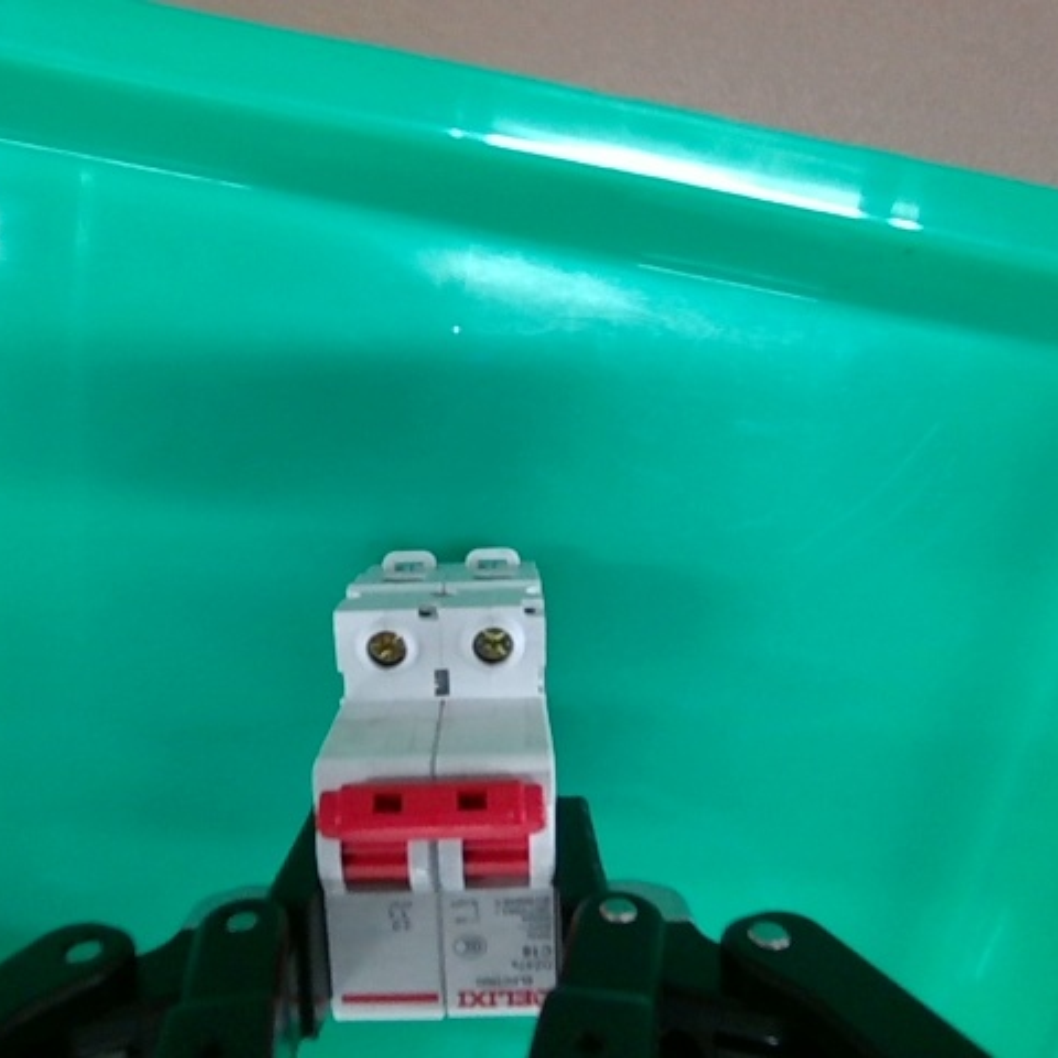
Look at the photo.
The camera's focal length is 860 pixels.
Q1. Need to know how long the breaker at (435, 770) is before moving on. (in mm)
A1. 84 mm

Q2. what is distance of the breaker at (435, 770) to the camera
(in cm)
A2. 13 cm

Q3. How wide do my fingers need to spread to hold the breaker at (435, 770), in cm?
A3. 4 cm

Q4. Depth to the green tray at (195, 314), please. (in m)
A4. 0.18 m

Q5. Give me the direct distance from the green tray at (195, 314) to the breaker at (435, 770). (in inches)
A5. 4 in

